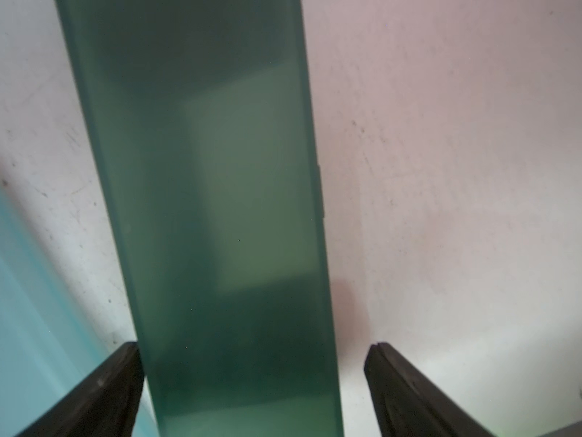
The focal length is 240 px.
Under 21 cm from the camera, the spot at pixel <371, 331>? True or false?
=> true
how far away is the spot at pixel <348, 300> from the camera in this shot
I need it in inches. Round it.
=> 5 in.
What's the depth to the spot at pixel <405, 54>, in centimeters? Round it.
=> 10 cm or so.
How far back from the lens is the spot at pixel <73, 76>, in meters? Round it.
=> The camera is 0.09 m from the spot at pixel <73, 76>.
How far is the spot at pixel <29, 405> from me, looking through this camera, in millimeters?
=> Close to 106 mm.
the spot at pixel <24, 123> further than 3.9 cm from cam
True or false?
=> true
